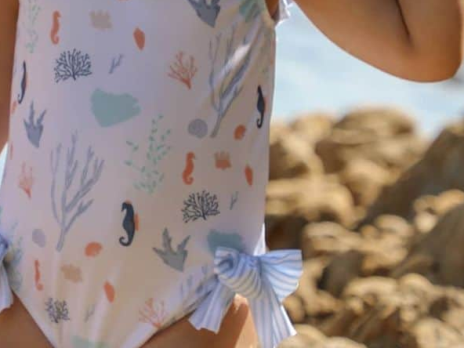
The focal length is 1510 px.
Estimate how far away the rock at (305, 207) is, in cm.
537.1
